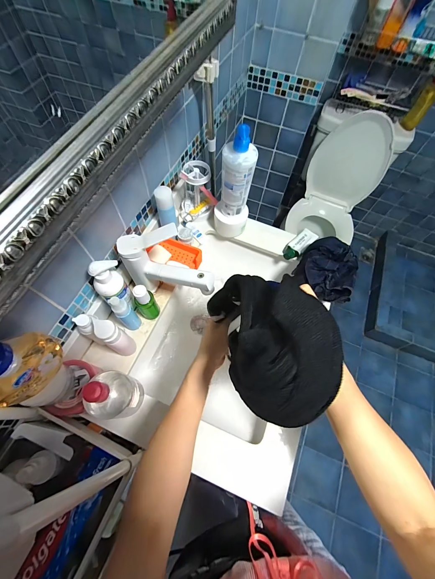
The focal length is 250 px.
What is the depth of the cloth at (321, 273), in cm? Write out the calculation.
Opposite edges: (330, 236), (330, 303)
Actual size ≈ 15.8 cm
Size in the image = 303 − 236 = 67 px
Distance = focal length × actual size / size in the image = 250 × 15.8 / 67 = 59.0 cm
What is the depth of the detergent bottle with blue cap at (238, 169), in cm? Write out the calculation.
Opposite edges: (241, 123), (236, 215)
Actual size ≈ 20.0 cm
Size in the image = √((241 − 236)² + (215 − 123)²) = 92 px
Distance = focal length × actual size / size in the image = 250 × 20.0 / 92 = 54.3 cm
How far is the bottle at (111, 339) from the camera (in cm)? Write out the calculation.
Opposite edges: (92, 320), (134, 353)
Actual size ≈ 9.8 cm
Size in the image = √((134 − 92)² + (353 − 320)²) = 53 px
Distance = focal length × actual size / size in the image = 250 × 9.8 / 53 = 46.2 cm
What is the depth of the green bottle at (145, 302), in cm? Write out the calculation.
Opposite edges: (137, 285), (153, 320)
Actual size ≈ 8.0 cm
Size in the image = √((153 − 137)² + (320 − 285)²) = 38 px
Distance = focal length × actual size / size in the image = 250 × 8.0 / 38 = 52.6 cm
